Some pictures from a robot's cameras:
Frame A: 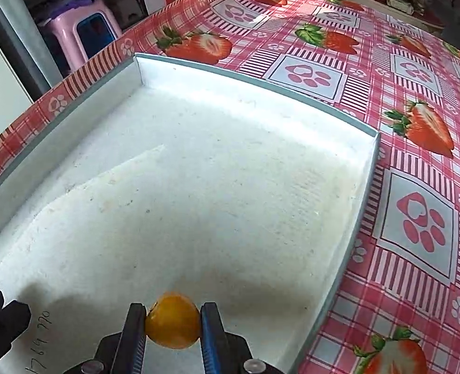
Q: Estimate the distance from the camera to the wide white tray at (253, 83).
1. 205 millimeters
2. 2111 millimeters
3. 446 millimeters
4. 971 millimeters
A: 1.
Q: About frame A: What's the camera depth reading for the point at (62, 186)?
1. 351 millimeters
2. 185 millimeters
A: 2.
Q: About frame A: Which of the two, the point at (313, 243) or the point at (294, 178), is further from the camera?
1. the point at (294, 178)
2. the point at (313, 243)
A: 1.
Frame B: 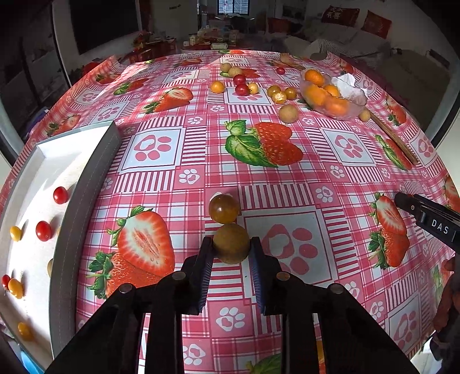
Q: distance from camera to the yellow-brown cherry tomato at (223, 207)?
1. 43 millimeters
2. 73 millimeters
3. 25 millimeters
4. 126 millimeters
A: 4.
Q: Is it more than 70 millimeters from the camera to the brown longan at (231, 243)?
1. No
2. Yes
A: 2.
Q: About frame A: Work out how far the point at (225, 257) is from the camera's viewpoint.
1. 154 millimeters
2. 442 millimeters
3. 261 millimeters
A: 1.
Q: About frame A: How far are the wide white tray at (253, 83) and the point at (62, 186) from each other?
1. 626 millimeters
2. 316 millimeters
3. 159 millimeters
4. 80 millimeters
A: 3.
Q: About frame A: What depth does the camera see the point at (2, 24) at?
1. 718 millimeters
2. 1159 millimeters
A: 1.
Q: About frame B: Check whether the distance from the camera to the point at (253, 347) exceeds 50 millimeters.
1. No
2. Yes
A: 2.
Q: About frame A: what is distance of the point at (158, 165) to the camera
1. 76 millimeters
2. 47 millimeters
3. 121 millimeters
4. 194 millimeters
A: 4.
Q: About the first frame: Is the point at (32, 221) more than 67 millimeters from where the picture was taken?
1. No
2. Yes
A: 2.
